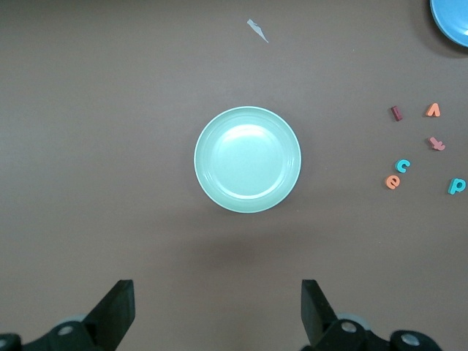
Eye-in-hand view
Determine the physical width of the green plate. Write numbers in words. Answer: Eight inches
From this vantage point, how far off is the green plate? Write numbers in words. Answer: Twenty-one inches
